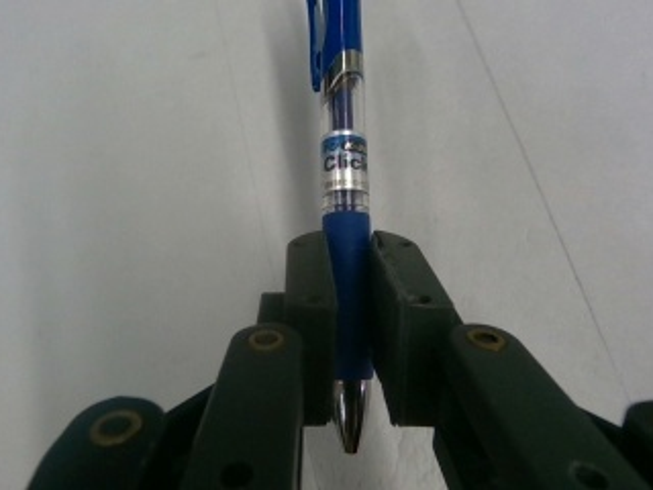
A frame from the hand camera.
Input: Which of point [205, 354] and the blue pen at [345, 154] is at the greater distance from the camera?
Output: Point [205, 354]
